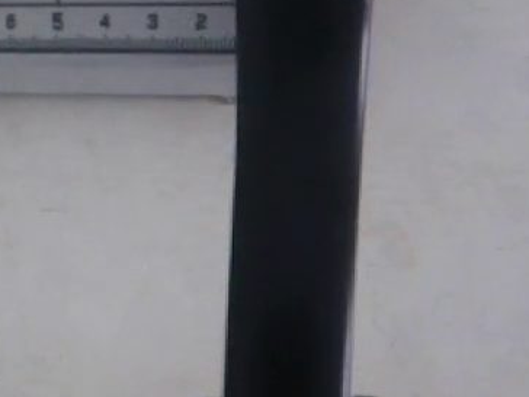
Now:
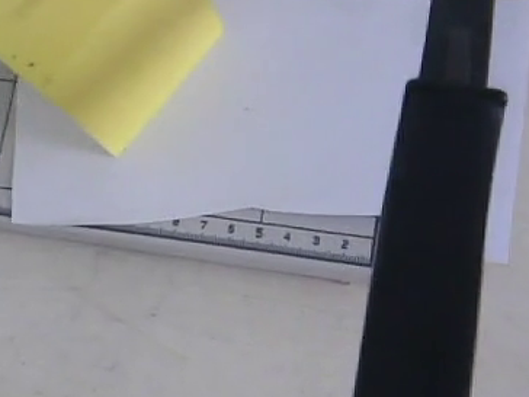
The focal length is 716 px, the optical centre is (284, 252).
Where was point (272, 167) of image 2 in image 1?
out of view
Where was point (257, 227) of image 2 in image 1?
[54, 12]
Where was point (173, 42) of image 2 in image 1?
out of view
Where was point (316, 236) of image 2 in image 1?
[151, 14]
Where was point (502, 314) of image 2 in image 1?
[470, 115]
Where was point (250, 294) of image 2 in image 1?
[93, 137]
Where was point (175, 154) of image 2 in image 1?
out of view
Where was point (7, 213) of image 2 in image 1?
out of view
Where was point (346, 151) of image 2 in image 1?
out of view
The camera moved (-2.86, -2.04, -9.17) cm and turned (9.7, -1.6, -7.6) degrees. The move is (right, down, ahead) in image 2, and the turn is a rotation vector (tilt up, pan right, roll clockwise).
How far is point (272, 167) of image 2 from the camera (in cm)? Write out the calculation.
Same point in image 1: out of view, so can't triangulate
Estimated depth ≈ 25.0 cm
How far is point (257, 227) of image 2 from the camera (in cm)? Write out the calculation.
Same point in image 1: (54, 12)
Lens distortion: small
With the camera's turn undone = (54, 12) rotated by (-9.7, 1.6, 7.6) degrees = (109, 117)
Disparity in x = 109 - 257 = -148 px
Pixels from centre = 109 - 284 = -175 px
Depth = (focal length × move right - pixels from centre × move ahead) / disparity = (716 × (-2.86) - (-175) × (-9.17)) / (-148) = (-2047.76 - 1604.75) / (-148) = -3652.51 / (-148) = 24.7 cm
